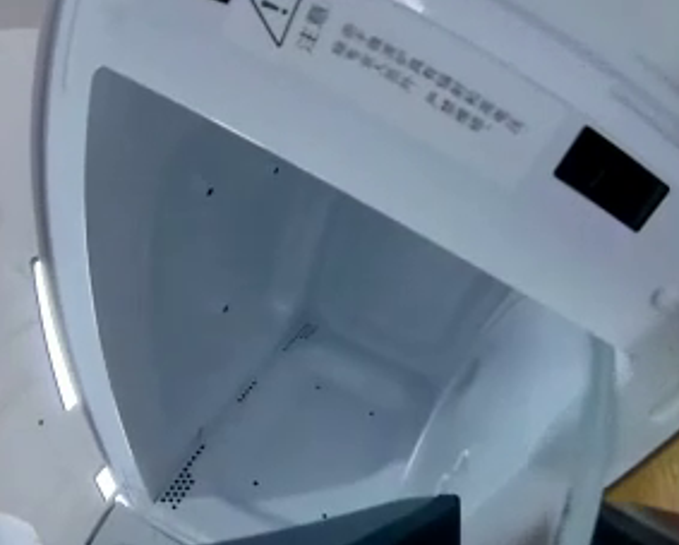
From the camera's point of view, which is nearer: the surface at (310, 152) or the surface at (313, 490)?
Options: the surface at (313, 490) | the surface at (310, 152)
the surface at (310, 152)
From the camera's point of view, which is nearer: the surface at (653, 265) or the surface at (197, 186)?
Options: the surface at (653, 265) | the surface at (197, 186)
the surface at (653, 265)
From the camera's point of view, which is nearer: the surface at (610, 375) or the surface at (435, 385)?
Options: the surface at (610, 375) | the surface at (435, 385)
the surface at (610, 375)
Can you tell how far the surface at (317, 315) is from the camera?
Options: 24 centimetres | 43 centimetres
43 centimetres
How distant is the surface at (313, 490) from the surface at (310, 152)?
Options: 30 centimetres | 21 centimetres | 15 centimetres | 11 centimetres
30 centimetres
